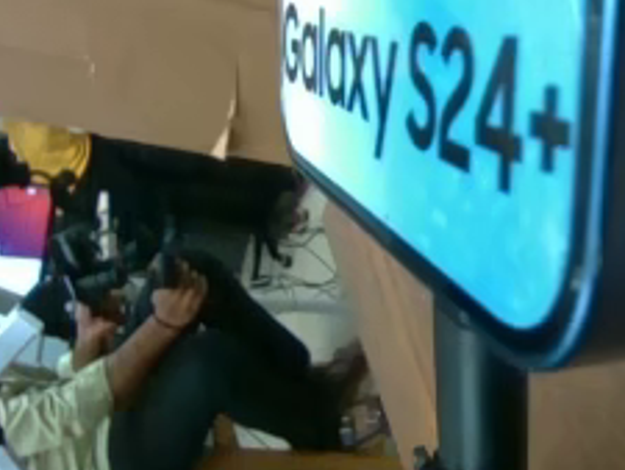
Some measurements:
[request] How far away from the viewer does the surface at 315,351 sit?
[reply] I'd say 279.7 cm.
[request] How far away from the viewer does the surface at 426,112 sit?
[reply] I'd say 6.2 cm.
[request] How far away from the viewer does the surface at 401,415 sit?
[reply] I'd say 70.4 cm.
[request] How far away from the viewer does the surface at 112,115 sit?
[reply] I'd say 85.7 cm.
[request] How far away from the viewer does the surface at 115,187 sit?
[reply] I'd say 304.8 cm.
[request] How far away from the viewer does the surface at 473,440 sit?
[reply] I'd say 8.5 cm.
